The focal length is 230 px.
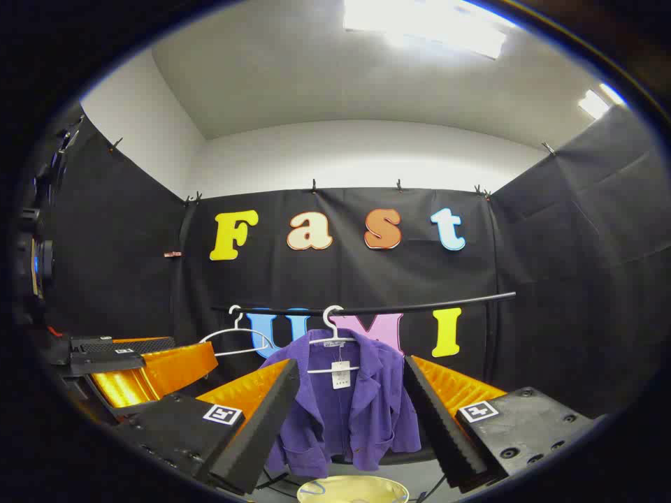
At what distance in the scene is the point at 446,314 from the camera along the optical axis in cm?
94.4

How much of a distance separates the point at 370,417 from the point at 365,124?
259.7 centimetres

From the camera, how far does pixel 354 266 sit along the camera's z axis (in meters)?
1.058

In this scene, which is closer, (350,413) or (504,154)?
(350,413)

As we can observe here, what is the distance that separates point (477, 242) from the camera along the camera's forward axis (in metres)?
1.131

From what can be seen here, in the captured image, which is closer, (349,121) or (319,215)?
(319,215)

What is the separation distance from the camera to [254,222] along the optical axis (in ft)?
3.720

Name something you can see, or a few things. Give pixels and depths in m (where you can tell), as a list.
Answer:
- hamper (353, 491)
- jacket (347, 412): 0.431 m

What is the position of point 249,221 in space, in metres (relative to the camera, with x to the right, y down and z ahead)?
(-0.466, -0.182, 1.134)

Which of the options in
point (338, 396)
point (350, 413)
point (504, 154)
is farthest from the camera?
point (504, 154)

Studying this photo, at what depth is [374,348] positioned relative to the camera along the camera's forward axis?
50.1cm

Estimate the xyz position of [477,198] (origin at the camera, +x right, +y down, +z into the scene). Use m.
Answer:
(0.973, -0.429, 1.277)

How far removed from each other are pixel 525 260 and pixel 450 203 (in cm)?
61.4

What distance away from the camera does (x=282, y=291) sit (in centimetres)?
99.7

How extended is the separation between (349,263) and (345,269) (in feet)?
0.131

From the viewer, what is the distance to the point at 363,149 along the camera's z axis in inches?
72.58

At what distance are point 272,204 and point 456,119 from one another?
245.4cm

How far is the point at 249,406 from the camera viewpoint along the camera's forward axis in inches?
3.22
